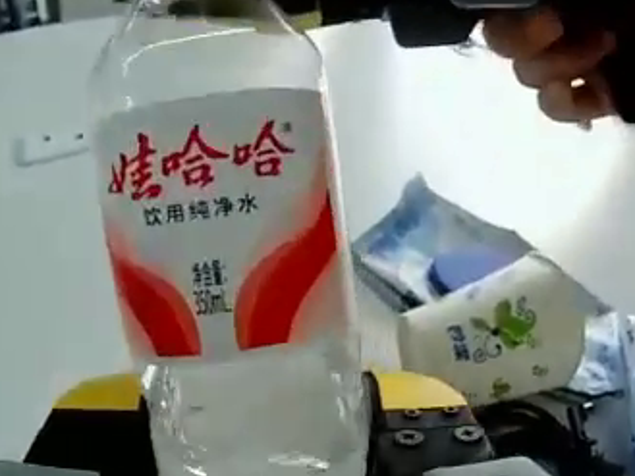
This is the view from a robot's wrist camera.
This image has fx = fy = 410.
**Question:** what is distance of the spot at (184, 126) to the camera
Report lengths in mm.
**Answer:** 72

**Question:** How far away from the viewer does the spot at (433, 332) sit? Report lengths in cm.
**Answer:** 17.5

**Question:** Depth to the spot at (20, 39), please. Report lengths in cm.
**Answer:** 56.6

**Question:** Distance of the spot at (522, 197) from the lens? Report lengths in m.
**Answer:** 0.398

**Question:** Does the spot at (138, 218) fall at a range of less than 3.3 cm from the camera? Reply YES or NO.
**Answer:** NO

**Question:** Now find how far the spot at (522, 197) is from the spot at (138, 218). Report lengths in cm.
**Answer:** 41.4

